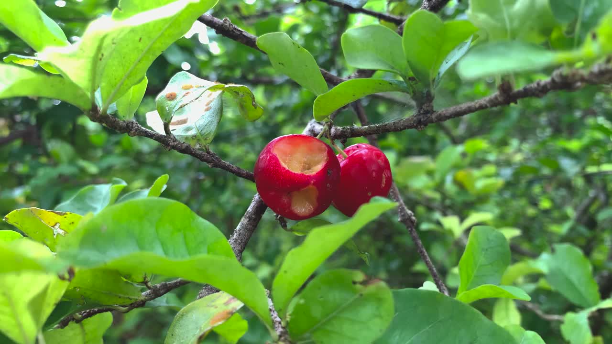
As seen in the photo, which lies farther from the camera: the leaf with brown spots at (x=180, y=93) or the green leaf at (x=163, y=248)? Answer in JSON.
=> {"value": "leaf with brown spots"}
